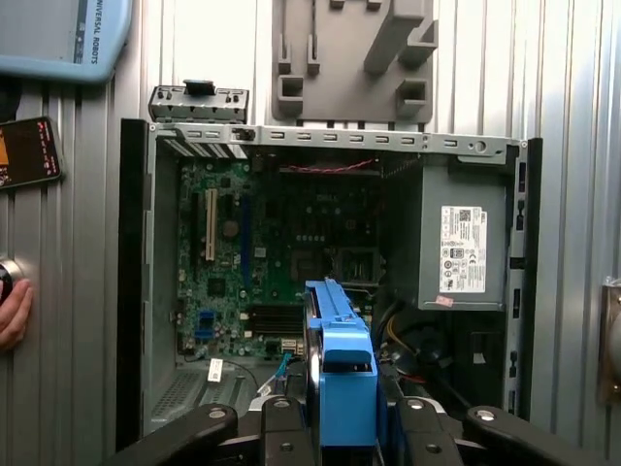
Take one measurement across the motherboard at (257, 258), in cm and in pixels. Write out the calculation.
Physical span: about 24.8 cm
Edges: (178, 257), (382, 262)
Span in the image = sqrt((382 - 178)^2 + (262 - 257)^2) = 204 px
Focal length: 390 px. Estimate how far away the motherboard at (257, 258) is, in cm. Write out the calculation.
Distance = focal length * physical span / span in the image = 390 * 24.8 / 204 = 47.4 cm
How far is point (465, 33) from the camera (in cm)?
50.1
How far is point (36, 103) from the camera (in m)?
0.472
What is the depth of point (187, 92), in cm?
35.9
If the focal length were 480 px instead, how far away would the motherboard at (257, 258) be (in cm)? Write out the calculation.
Distance = focal length * physical span / span in the image = 480 * 24.8 / 204 = 58.4 cm
